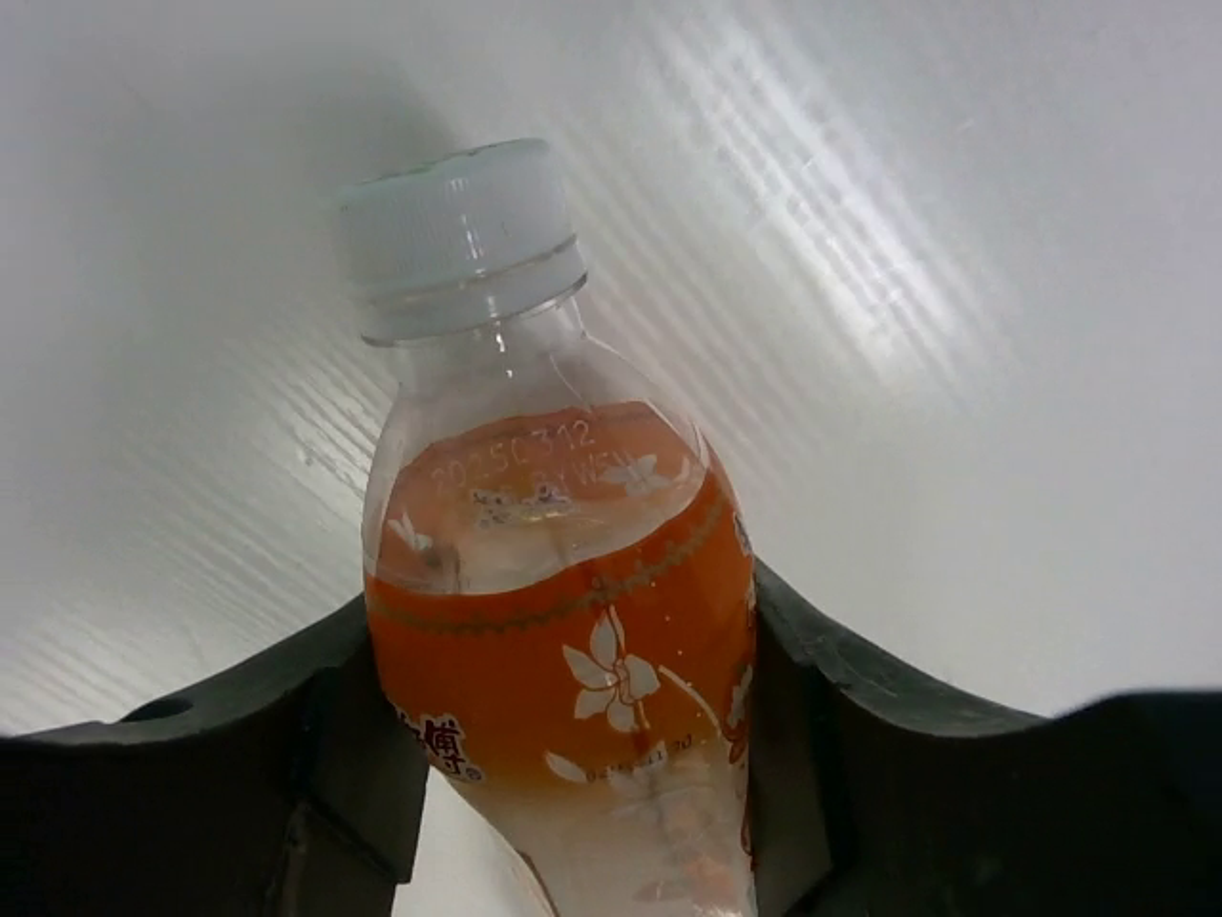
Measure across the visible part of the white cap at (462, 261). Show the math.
True span ≈ 2.4 cm
Endpoints: (436, 163), (480, 324)
Apparent span = sqrt((480 - 436)^2 + (324 - 163)^2) = 167 px
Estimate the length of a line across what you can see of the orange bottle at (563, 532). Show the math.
True span ≈ 5.2 cm
Endpoints: (364, 547), (740, 520)
Apparent span = sqrt((740 - 364)^2 + (547 - 520)^2) = 377 px
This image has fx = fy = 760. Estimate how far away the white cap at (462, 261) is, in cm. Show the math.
Distance = focal length * true span / apparent span = 760 * 2.4 / 167 = 10.9 cm
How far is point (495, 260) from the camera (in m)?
0.11
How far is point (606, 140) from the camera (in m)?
0.14
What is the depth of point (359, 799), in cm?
9.0
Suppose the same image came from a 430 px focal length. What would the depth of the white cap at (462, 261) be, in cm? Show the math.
Distance = focal length * true span / apparent span = 430 * 2.4 / 167 = 6.2 cm
